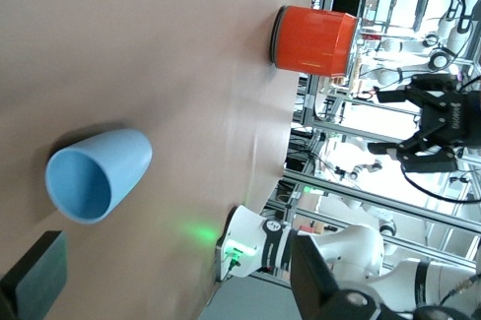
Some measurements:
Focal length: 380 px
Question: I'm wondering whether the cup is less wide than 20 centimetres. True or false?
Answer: true

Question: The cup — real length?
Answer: approximately 12.1 centimetres

